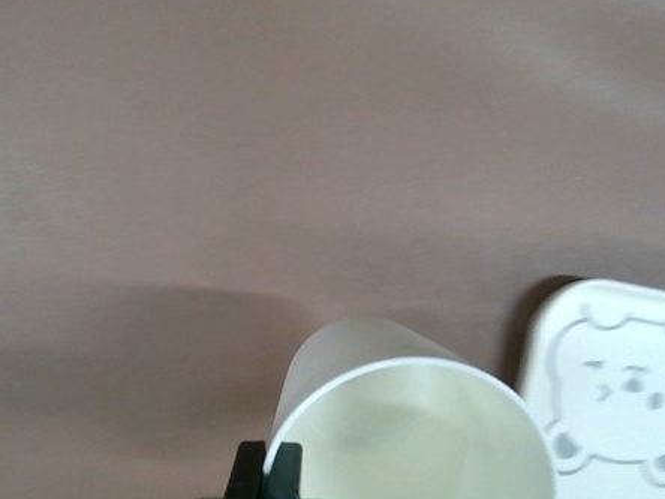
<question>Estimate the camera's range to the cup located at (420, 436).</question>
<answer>209 mm</answer>
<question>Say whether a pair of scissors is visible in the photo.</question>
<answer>No, there isn't one.</answer>
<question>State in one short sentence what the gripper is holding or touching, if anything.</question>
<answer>The gripper is touching the rim of a white cup.</answer>
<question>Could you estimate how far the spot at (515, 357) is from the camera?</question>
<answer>297 mm</answer>
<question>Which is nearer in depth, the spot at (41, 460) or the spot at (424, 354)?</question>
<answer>The spot at (424, 354)</answer>
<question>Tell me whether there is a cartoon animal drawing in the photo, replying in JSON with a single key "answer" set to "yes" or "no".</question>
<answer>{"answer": "yes"}</answer>
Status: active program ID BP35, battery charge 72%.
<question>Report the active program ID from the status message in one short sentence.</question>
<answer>The active program ID is BP35.</answer>
